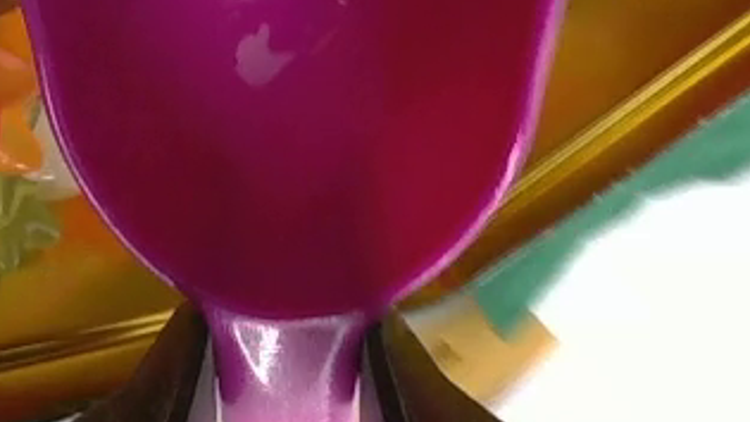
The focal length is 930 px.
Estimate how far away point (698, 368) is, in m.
0.665
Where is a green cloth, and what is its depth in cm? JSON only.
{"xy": [732, 144], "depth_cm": 53.6}
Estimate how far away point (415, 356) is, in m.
0.117
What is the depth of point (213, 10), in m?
0.114
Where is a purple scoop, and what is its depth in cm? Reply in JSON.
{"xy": [294, 29], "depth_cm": 11.5}
